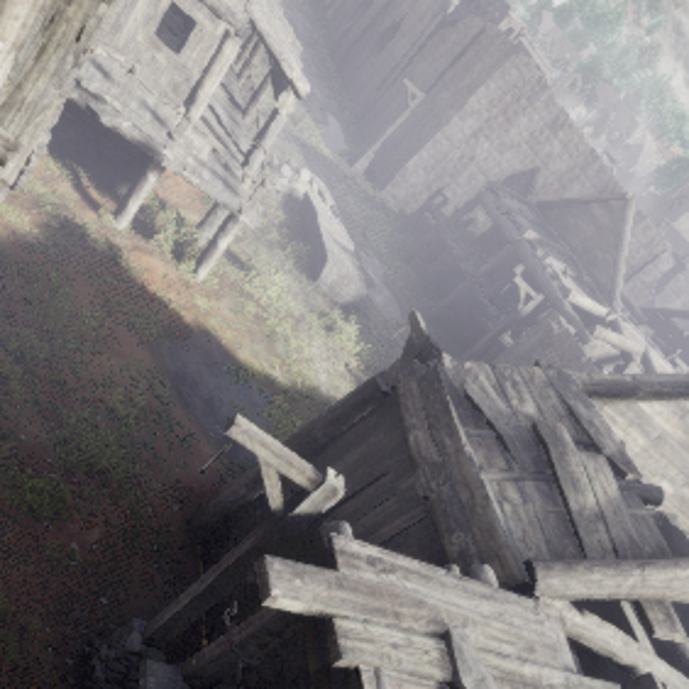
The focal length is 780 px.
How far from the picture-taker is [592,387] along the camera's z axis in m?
13.0

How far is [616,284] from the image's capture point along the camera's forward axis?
31.6 meters

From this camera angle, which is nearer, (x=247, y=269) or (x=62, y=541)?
(x=62, y=541)

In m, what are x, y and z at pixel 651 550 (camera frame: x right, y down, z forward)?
(3.85, 2.63, 9.54)

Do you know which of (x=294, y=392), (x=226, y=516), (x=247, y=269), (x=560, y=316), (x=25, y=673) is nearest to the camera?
(x=25, y=673)

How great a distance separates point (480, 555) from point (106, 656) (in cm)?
511

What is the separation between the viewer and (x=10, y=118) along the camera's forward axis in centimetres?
865

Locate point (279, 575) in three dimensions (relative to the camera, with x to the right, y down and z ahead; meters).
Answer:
(-0.54, 1.94, 6.26)

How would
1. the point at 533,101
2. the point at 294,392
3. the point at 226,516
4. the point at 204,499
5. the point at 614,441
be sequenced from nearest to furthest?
the point at 614,441, the point at 226,516, the point at 204,499, the point at 294,392, the point at 533,101

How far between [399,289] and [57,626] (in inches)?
1017

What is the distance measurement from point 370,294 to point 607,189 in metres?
20.5

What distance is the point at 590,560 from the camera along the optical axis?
8628 millimetres

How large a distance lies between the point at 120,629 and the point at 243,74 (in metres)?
23.7

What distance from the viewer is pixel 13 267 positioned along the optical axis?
50.5 feet

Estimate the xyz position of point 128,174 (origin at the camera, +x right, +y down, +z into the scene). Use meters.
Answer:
(-5.74, -4.20, 22.12)

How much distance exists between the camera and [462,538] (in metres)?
9.24

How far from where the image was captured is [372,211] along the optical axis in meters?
40.5

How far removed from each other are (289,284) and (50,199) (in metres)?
8.45

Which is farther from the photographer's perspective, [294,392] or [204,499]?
[294,392]

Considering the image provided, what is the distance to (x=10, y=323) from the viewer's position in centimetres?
1436

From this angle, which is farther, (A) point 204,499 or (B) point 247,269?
(B) point 247,269

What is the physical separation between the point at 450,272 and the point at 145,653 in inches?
1226

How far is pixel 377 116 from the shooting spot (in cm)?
4985
